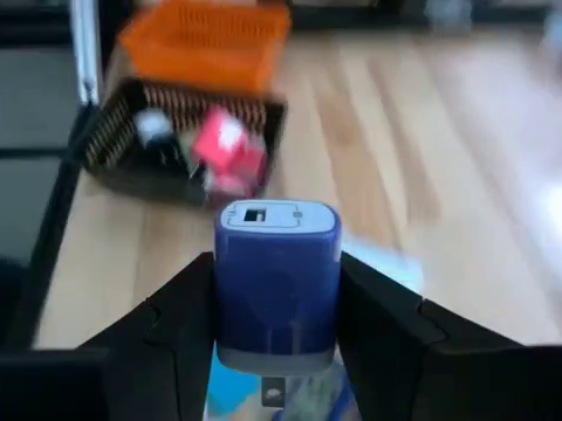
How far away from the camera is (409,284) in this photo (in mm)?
281

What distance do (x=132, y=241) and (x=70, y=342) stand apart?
3.36 inches

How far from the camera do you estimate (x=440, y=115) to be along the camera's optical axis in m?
0.424

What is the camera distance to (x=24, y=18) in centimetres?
44.5

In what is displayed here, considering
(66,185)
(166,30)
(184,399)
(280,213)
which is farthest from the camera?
(166,30)

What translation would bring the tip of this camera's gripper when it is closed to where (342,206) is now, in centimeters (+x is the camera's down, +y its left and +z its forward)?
(-2.2, -5.2, 22.7)

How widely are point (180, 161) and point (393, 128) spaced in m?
0.221

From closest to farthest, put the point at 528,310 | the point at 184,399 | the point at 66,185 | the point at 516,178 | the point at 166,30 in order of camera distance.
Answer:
the point at 184,399, the point at 528,310, the point at 66,185, the point at 516,178, the point at 166,30

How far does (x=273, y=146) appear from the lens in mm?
314

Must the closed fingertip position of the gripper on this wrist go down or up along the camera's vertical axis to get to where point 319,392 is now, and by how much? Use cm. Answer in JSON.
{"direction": "down", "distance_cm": 9.2}

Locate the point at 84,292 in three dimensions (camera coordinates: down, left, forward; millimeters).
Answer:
(60, 143, 266)

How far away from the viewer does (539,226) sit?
1.126ft

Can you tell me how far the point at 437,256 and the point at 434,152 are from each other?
12.1cm

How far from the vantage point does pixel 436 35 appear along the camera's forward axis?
52.2cm

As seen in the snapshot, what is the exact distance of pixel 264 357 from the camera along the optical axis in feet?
0.277

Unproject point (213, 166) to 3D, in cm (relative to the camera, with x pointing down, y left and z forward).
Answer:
(-3.4, 5.2, 29.0)

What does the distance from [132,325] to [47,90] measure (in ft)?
1.422

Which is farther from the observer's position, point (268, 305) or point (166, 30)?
point (166, 30)

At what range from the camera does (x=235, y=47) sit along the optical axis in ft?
1.463

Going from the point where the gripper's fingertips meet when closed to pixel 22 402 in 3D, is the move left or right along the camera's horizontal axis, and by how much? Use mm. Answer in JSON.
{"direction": "left", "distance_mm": 24}

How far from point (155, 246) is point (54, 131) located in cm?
17.7

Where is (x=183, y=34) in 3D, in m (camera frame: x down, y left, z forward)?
(-0.211, 0.117, 0.446)

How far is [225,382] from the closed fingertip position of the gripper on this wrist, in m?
0.151

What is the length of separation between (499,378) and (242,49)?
456mm

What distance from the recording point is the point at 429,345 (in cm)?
6.1

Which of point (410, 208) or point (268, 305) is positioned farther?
point (410, 208)

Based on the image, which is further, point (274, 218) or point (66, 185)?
point (66, 185)
